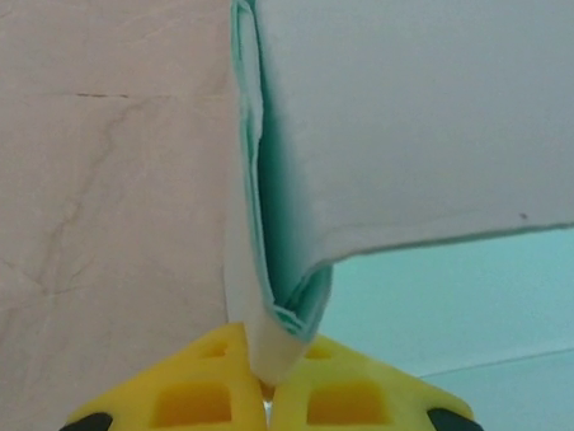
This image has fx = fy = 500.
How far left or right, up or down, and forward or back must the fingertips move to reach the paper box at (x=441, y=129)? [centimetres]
right 1.8cm, up 5.3cm, back 1.8cm
